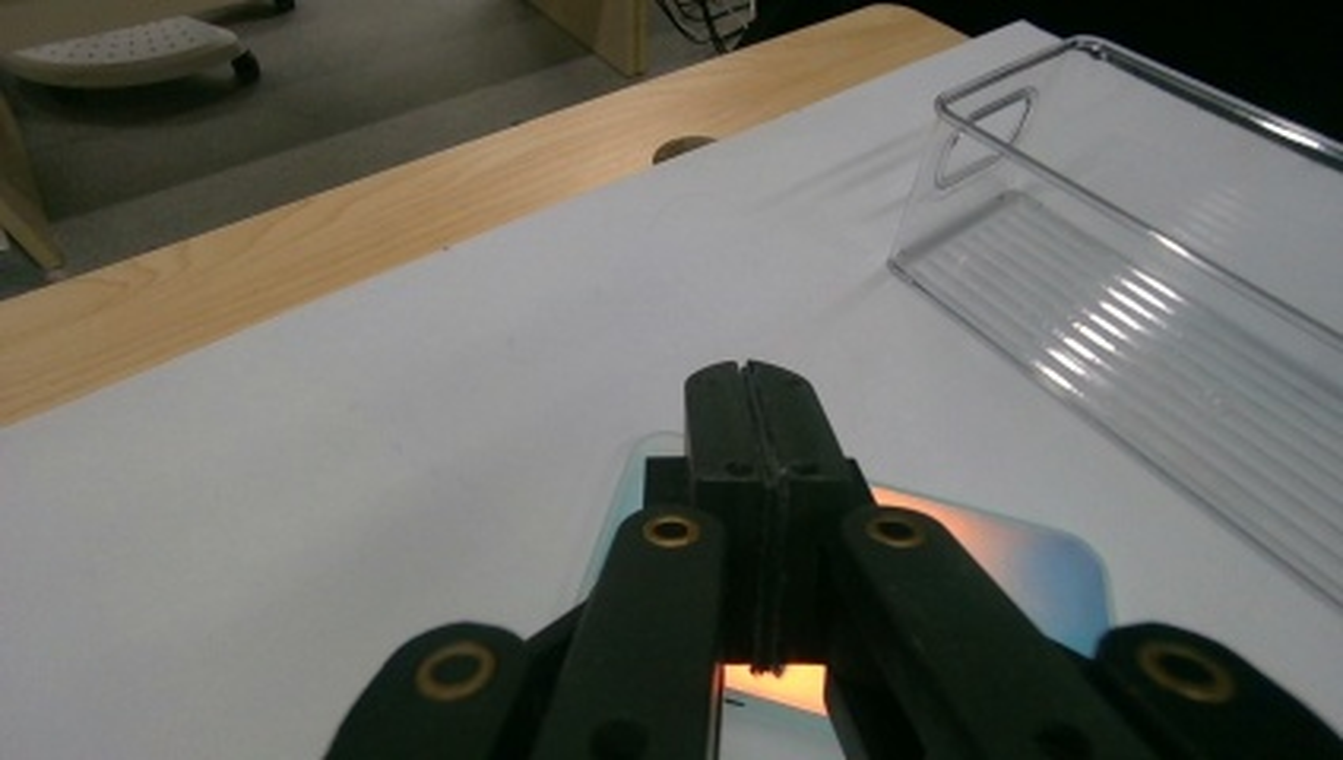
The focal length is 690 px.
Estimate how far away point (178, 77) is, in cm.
152.7
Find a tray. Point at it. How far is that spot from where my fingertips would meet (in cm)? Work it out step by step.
Where the fingertips would meet: at (731, 425), depth ≈ 11.4 cm
Tray: at (1167, 296), depth ≈ 28.3 cm
Forward = object depth − fingertip depth = 28.3 − 11.4 = 16.9 cm
Right of the fingertips ≈ 19.5 cm
Down from the fingertips ≈ -4.2 cm
Distance = √(forward² + right² + down²) = √(16.9² + 19.5² + (-4.2)²) = 26.1 cm
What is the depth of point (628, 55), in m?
1.57
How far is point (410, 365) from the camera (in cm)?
25.0
